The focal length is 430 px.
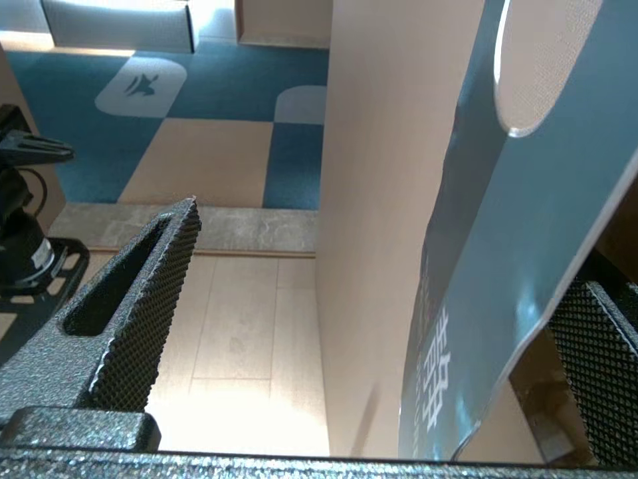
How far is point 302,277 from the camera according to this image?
1.33m

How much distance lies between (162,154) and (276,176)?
53.2 centimetres

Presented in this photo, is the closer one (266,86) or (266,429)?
(266,429)

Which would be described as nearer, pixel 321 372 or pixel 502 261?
pixel 502 261

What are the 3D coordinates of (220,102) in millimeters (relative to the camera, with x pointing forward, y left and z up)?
(2259, 517, 718)

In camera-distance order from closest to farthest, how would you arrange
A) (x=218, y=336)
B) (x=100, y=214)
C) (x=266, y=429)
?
(x=266, y=429) < (x=218, y=336) < (x=100, y=214)

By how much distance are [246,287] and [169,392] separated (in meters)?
0.37

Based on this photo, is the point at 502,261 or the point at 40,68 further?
the point at 40,68

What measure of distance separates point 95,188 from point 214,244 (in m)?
0.60

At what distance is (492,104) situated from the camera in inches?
3.67

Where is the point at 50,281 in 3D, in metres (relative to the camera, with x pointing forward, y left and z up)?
(0.610, 0.383, -0.060)

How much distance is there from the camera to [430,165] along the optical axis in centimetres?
30.1

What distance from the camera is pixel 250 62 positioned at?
2731mm

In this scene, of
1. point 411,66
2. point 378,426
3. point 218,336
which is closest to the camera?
point 411,66

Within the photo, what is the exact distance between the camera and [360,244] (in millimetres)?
560

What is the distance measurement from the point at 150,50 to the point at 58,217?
1.77 m

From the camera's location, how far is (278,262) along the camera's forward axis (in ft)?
4.53

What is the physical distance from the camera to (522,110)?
0.08 m

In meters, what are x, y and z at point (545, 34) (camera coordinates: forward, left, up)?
(0.074, -0.040, 0.036)

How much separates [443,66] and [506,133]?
0.709 feet

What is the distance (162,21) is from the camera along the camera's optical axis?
2.73 meters

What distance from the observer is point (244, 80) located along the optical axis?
2499 millimetres
